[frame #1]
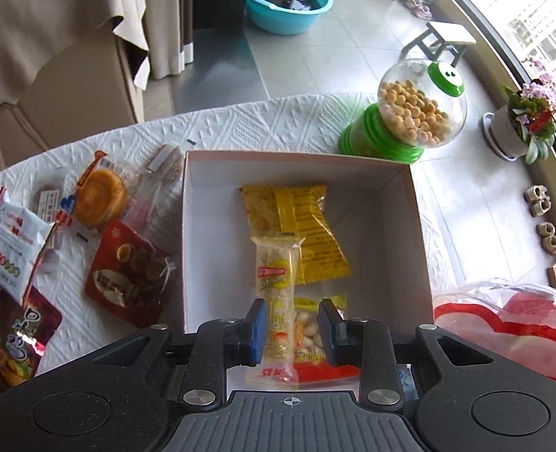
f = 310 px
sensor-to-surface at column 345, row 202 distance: 31.5cm
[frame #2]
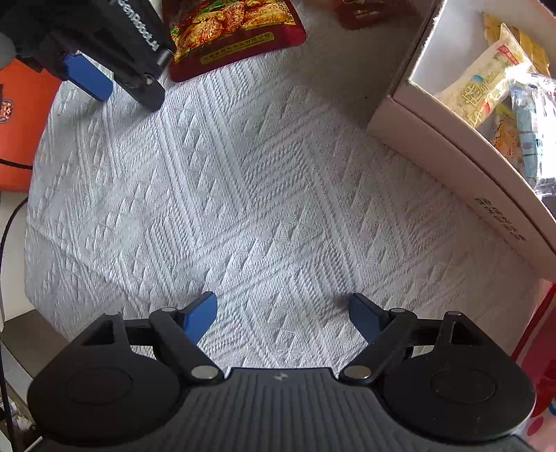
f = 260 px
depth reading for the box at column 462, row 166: 10.3cm
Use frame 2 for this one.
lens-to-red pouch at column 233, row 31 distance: 13.6cm
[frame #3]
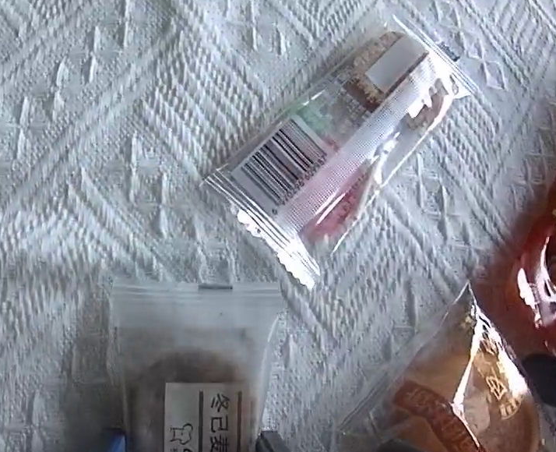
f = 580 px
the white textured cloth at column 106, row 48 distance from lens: 18.7cm
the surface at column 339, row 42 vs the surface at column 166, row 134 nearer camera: the surface at column 166, row 134
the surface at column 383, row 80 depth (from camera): 20.7cm
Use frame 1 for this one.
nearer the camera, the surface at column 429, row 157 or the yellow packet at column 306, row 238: the yellow packet at column 306, row 238
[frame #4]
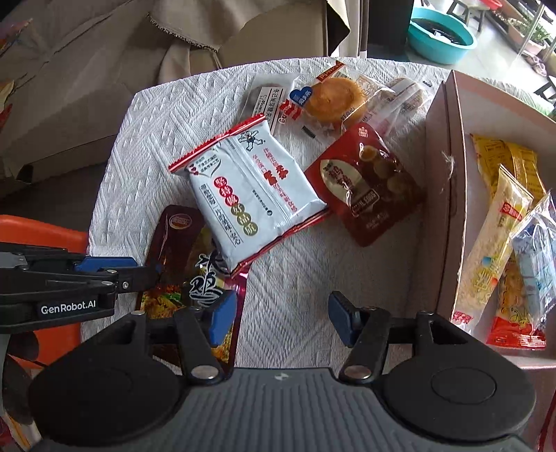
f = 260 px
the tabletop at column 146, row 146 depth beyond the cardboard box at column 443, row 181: 9.5cm
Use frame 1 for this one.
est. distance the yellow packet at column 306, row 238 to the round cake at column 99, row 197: 18.9cm
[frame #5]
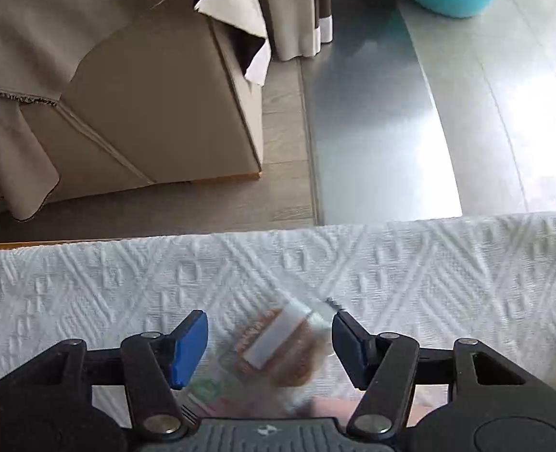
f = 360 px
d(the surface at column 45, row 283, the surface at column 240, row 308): 12.9cm
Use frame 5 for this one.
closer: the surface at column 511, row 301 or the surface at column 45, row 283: the surface at column 511, row 301
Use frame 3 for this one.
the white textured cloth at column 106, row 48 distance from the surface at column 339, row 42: 8.7cm
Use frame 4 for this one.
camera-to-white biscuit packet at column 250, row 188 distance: 17.1cm
